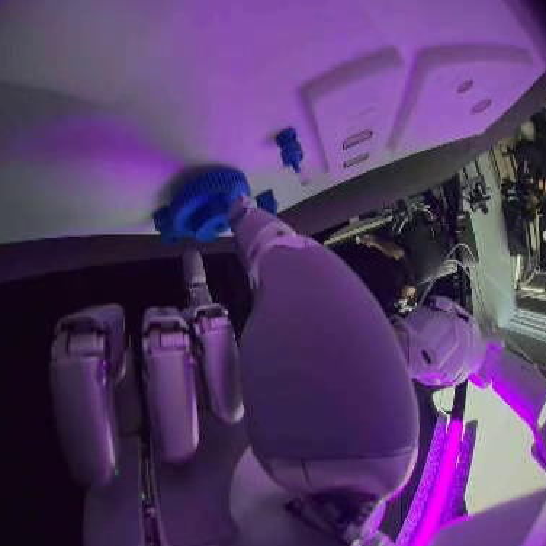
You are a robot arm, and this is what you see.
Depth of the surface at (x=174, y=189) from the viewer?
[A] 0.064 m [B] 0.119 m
[B]
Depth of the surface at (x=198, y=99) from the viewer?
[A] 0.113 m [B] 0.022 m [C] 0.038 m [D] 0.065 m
[D]
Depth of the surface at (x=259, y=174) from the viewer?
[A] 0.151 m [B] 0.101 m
[A]
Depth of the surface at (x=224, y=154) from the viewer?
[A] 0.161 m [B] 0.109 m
[B]
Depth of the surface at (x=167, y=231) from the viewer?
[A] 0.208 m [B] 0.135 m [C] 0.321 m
[B]
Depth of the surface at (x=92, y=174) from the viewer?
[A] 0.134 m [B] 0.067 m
[B]
